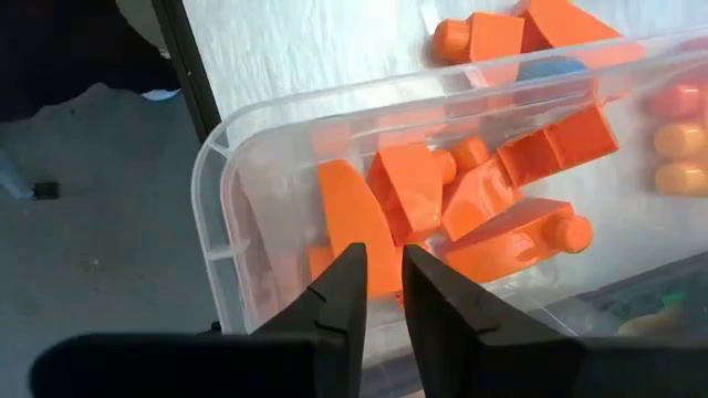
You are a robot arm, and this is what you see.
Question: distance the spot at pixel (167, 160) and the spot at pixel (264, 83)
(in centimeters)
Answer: That's roughly 89.0 cm.

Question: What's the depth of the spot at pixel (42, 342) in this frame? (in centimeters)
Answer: Looks like 103.8 cm.

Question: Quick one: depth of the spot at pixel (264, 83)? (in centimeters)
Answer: I'd say 26.7 cm.

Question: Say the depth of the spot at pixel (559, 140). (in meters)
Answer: Estimated at 0.227 m.

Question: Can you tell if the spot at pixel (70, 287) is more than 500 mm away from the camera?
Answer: yes

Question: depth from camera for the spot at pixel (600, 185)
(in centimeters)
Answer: Around 29.9 cm.

